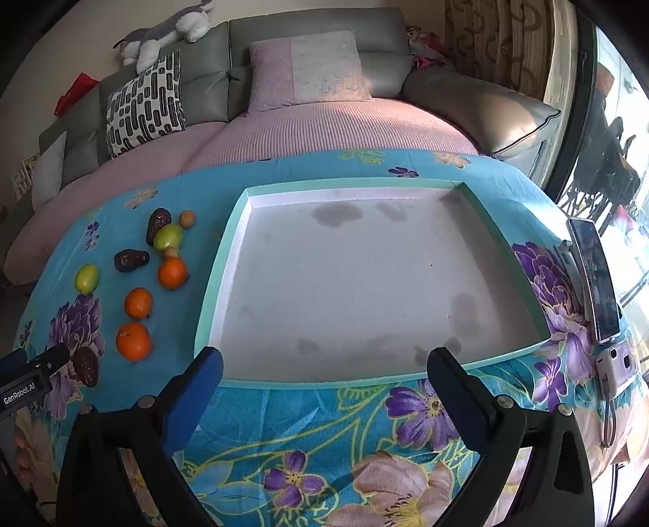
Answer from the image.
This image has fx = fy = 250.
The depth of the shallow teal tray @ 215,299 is 8.0 inches.
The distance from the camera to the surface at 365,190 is 11.7 inches.
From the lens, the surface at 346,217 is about 11.3 inches away.
